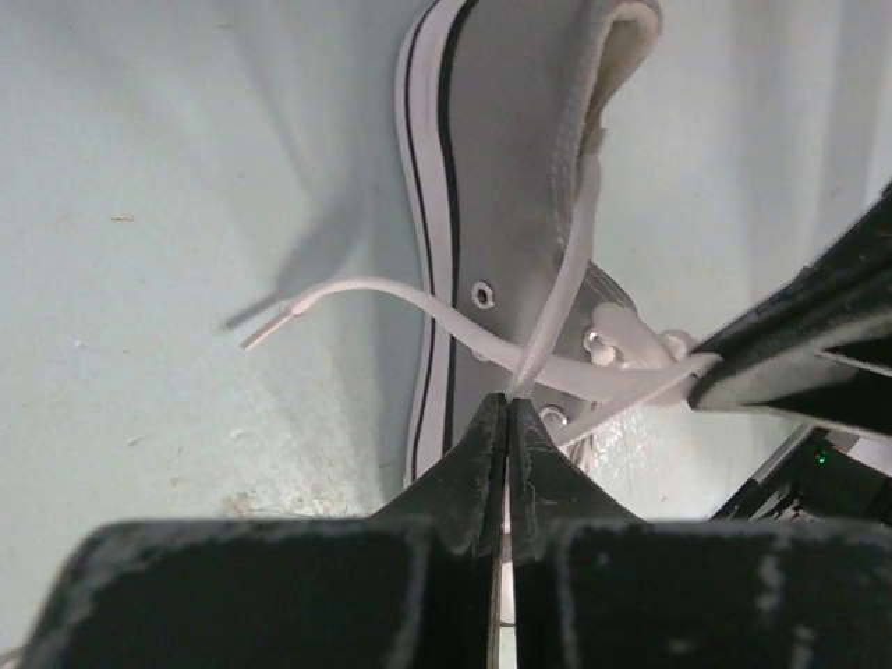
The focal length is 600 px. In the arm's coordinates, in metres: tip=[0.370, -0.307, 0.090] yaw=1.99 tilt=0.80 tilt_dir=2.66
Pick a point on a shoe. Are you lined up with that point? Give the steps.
Shoe: at (514, 66)
Spot straight below the gripper: (364, 313)
Gap right in the image ≈ 0.026 m
Gap up in the image ≈ 0.077 m
Image right, in the arm's axes = (cos(yaw), sin(yaw)) = (cos(1.99), sin(1.99)) = (-0.407, 0.913)
Image up, in the arm's axes = (-sin(yaw), cos(yaw)) = (-0.913, -0.407)
Move = gap right × image right + gap up × image up = 0.026 × (-0.407, 0.913) + 0.077 × (-0.913, -0.407) = (-0.081, -0.008) m
New position = tip + move = (0.370, -0.307) + (-0.081, -0.008) = (0.289, -0.315) m
Length of the move = √((-0.081)² + (-0.008)²) = 0.081 m
Lined up (within 0.02 m)? 0.081 ≥ 0.02, so no
